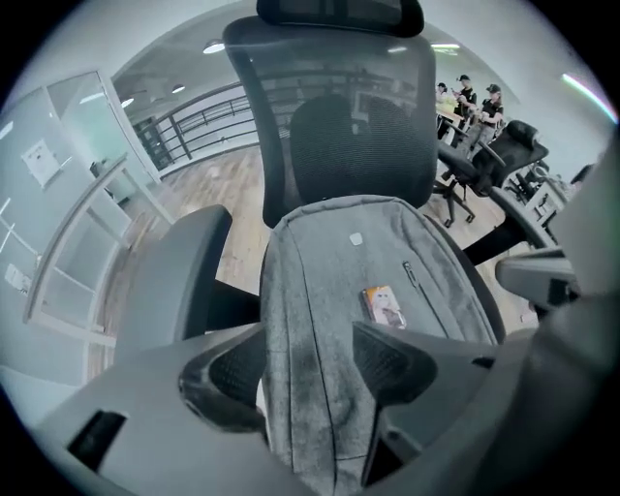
[request] What's the extra depth of the grey backpack at pixel [358, 282] beyond the spot at [183, 252]? No need to be exact. Tell me briefly.
[reply] 11 cm, approximately.
[request] What's the extra depth of the spot at [299, 166] beyond the small coloured tag at pixel [385, 304]? No need to be exact. Tell me briefly.
[reply] 10 cm, approximately.
[request] What's the extra depth of the spot at [361, 279] beyond the spot at [228, 351]? No need to be exact. Tell me briefly.
[reply] 15 cm, approximately.
[request] What's the extra depth of the spot at [205, 204] beyond the spot at [179, 301]? No need to be exact. Tell me briefly.
[reply] 116 cm, approximately.
[request] In this picture, how far from the camera is the spot at [180, 316]? No need to be exact. Tell me briefly.
[reply] 7 cm.
